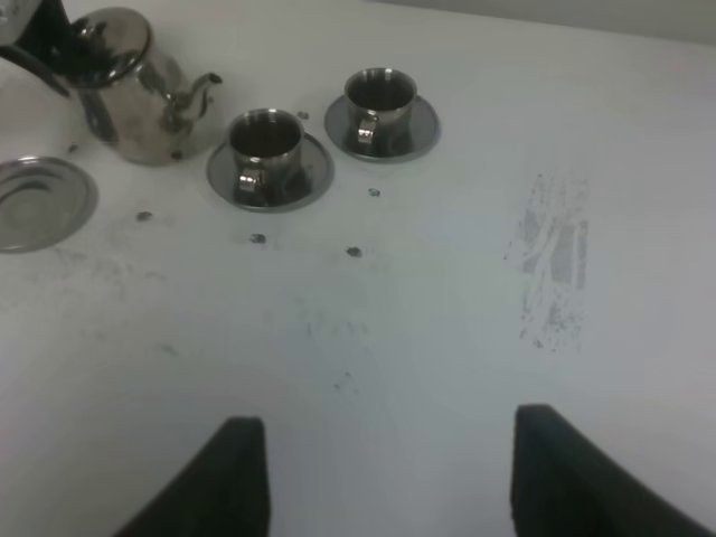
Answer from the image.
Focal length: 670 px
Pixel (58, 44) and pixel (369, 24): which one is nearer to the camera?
Pixel (58, 44), I think.
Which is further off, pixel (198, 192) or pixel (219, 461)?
Pixel (198, 192) is farther.
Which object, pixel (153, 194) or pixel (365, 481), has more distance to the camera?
It would be pixel (153, 194).
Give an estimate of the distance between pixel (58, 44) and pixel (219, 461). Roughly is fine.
Somewhere around 18 in.
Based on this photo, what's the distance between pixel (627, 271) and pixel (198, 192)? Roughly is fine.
Around 12 in.
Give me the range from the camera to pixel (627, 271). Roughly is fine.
18 in.
